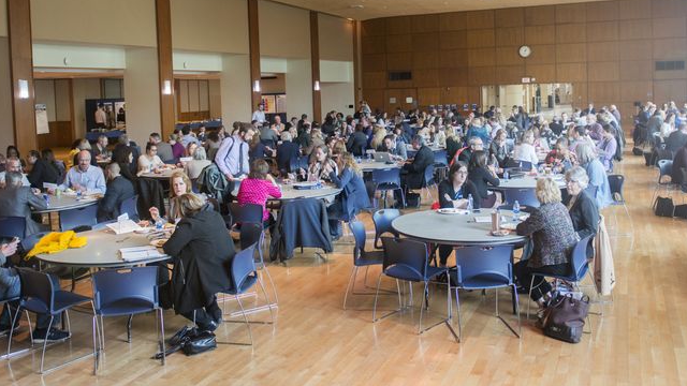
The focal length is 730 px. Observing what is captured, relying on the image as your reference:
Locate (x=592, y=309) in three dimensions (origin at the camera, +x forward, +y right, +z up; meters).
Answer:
(6.70, 2.30, -1.08)

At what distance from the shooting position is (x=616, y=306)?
22.2 ft

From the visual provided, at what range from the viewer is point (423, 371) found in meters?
5.43

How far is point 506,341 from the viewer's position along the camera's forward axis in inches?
235

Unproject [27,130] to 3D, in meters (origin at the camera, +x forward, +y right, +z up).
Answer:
(14.45, -6.21, 1.24)

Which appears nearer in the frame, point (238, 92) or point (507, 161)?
point (507, 161)

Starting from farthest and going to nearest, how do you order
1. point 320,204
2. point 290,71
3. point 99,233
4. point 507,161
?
point 290,71 > point 507,161 > point 320,204 > point 99,233

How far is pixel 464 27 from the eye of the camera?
28.1 metres

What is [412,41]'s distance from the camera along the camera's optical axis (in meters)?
29.1

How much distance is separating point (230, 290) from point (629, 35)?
2396 centimetres

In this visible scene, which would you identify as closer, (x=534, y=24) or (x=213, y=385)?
(x=213, y=385)

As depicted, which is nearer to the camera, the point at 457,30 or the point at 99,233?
the point at 99,233

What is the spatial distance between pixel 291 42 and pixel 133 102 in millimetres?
7130

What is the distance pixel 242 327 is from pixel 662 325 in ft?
12.1

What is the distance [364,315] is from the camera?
6814mm

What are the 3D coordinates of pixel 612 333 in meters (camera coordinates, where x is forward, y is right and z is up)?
(6.05, 2.24, -1.18)

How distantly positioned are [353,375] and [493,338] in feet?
4.40

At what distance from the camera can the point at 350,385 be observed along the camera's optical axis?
17.2ft

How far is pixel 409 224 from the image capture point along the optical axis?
6792 mm

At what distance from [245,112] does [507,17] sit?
11642 mm

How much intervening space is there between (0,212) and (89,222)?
931 millimetres

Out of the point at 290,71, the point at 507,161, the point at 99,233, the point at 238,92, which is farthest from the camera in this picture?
the point at 290,71

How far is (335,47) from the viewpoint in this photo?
89.5ft
